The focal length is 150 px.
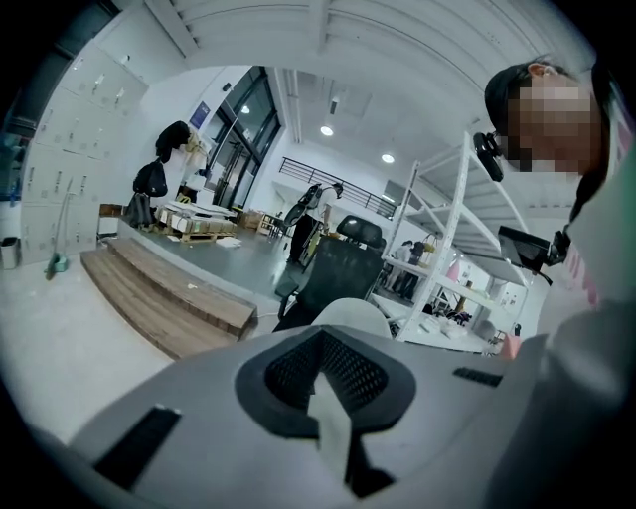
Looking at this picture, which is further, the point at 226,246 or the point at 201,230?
the point at 226,246

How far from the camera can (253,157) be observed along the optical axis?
4630 mm

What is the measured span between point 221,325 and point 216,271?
592mm

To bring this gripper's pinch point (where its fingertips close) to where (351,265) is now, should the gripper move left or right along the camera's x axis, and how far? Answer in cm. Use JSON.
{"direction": "right", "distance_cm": 21.7}

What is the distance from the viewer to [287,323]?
0.793m

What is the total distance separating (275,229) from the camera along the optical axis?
577.9 cm

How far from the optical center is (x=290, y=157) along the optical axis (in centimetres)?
614.8

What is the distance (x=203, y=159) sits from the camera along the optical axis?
2026 millimetres

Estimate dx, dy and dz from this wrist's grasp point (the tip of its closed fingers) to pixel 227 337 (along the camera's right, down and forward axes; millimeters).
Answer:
(-646, 529, 737)

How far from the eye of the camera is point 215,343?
2.467 feet

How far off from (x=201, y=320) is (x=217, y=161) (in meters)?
4.038

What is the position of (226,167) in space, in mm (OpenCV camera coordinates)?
(-2692, -2451, 3521)

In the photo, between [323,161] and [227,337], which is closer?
[227,337]

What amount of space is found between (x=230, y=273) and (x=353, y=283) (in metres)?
1.186

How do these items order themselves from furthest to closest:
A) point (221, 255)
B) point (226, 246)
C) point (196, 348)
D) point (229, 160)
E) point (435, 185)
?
1. point (229, 160)
2. point (226, 246)
3. point (221, 255)
4. point (435, 185)
5. point (196, 348)

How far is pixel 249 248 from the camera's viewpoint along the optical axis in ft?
8.595

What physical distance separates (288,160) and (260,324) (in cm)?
699.6

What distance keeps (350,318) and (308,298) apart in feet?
1.942

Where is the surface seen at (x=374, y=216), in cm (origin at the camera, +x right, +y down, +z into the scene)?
(249.9, -169.9, 658.1)

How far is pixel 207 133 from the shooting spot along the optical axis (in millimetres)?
2328

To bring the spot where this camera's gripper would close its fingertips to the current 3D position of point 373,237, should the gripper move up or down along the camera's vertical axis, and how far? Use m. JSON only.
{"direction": "up", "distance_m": 0.169}

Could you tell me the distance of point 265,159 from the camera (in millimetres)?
5194

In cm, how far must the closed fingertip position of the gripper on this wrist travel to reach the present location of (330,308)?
41.6

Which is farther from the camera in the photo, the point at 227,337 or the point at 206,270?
the point at 206,270

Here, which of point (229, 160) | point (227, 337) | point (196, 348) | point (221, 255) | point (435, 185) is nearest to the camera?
point (196, 348)

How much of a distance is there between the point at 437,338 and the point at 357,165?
7.274 metres

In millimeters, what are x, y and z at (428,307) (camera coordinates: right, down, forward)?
(1393, 705, 1605)
